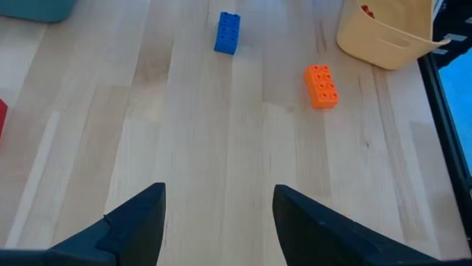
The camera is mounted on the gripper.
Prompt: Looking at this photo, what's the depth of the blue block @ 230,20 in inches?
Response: 17.6 in

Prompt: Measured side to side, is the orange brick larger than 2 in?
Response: no

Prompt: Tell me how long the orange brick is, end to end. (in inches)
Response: 2.7 in

